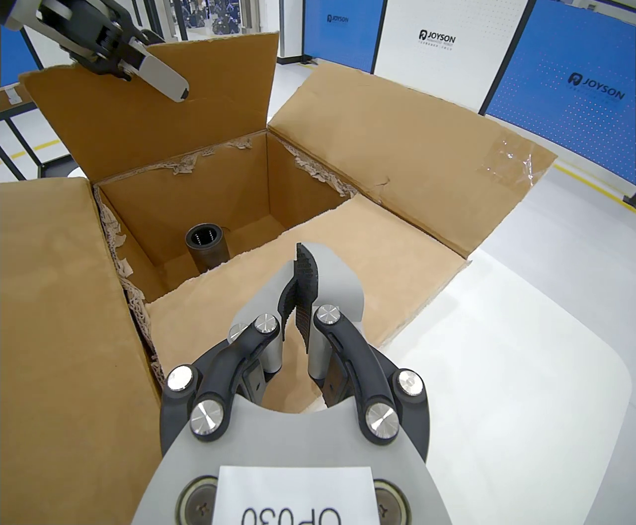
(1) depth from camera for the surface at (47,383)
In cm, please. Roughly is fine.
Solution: 12 cm.
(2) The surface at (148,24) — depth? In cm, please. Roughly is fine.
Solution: 267 cm.
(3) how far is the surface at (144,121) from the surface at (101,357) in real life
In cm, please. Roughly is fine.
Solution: 23 cm.
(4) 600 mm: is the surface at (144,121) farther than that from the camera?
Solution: No.
